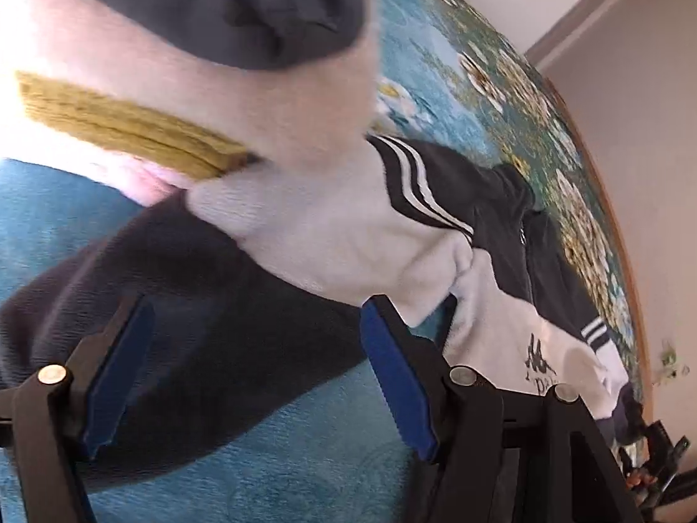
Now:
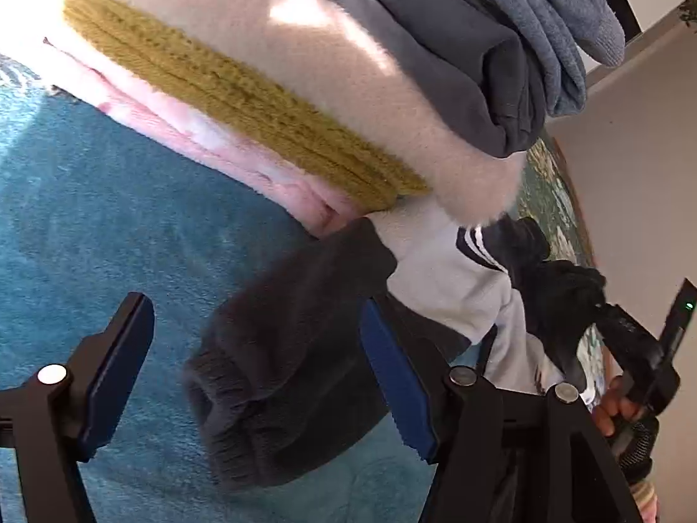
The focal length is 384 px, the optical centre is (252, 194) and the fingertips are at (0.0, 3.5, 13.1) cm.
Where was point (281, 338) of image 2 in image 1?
[32, 331]
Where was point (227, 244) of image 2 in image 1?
[51, 238]
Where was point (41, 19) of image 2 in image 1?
out of view
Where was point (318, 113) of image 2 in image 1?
[60, 82]
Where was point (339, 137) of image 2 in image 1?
[105, 103]
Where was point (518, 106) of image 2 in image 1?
out of view
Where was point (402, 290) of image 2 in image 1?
[297, 268]
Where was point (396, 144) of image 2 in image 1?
[144, 92]
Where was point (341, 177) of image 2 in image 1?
[134, 146]
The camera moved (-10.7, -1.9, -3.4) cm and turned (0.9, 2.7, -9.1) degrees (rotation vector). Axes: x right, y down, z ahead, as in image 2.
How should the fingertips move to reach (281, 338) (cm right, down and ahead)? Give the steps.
Same point in image 1: (32, 331)
Lens distortion: too large to triangulate
Depth by eye ≈ 15.1 cm
Right of the camera ≈ 1.2 cm
Down from the camera ≈ 6.0 cm
From the fingertips = (right, down, depth) - fingertips = (1.2, 6.0, 15.1) - (0.0, 3.5, 13.1) = (1.2, 2.5, 2.0) cm
Would the fingertips close on that exact spot? no
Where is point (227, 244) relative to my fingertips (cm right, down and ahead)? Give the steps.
Same point in image 1: (51, 238)
Lens distortion: too large to triangulate
Depth by eye ≈ 21.7 cm
Right of the camera = (x - centre x) × depth / focal length = (227 - 252) × 21.7 / 384 = -1.4 cm
Down from the camera = (y - centre y) × depth / focal length = (244 - 194) × 21.7 / 384 = 2.8 cm
From the fingertips = (right, down, depth) - fingertips = (-1.4, 2.8, 21.7) - (0.0, 3.5, 13.1) = (-1.4, -0.7, 8.6) cm
Would the fingertips close on that exact spot? no
